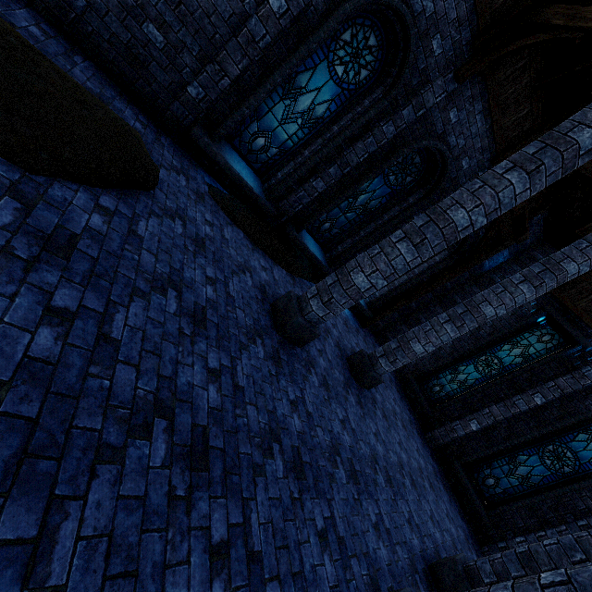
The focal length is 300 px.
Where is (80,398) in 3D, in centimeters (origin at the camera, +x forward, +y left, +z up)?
(199, 145, -69)

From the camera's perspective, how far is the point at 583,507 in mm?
7469

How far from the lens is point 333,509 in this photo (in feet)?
11.9

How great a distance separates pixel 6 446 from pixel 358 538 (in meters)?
3.88

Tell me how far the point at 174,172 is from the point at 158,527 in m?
5.05

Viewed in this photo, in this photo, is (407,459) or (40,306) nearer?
(40,306)

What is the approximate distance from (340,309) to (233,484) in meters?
3.07

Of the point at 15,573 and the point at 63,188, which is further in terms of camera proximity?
the point at 63,188

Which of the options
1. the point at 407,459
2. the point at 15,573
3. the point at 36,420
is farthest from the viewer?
the point at 407,459

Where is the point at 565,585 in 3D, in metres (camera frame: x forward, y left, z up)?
(2.19, -2.00, -2.15)

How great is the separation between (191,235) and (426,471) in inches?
328

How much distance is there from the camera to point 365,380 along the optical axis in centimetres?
703

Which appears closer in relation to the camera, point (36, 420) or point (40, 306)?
point (36, 420)

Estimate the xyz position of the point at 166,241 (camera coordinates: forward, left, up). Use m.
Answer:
(3.81, 1.67, 0.70)

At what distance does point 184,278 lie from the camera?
3.70 meters

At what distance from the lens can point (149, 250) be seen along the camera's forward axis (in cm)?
345

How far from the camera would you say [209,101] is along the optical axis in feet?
18.3

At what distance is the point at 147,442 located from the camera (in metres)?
2.20

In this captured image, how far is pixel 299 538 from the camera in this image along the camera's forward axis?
2904 mm

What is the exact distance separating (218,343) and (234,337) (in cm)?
37

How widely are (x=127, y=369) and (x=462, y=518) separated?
10074mm

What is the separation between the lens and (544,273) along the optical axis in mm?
5926

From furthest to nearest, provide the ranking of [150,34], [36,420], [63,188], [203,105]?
[203,105]
[150,34]
[63,188]
[36,420]
